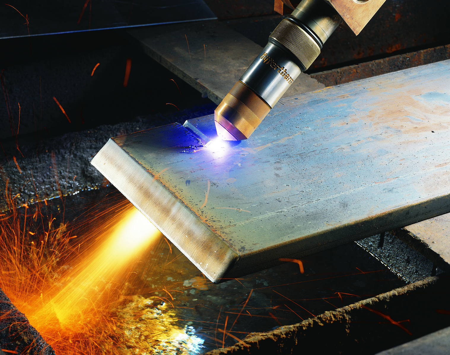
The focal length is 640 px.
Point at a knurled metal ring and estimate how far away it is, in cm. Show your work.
Location: (296, 41)
Edge pixels: (278, 25), (315, 58)
Span in the image = √((315 - 278)² + (58 - 25)²) = 50 px
Real span ≈ 5.3 cm
Distance from the camera = focal length × real span / span in the image = 640 × 5.3 / 50 = 67.8 cm
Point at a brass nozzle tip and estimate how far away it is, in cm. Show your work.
Location: (239, 113)
Edge pixels: (222, 138), (254, 93)
Span in the image = √((254 - 222)² + (138 - 93)²) = 55 px
Real span ≈ 6.2 cm
Distance from the camera = focal length × real span / span in the image = 640 × 6.2 / 55 = 72.1 cm
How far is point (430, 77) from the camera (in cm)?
94.3
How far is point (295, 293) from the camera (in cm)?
95.7
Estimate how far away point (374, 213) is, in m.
0.67
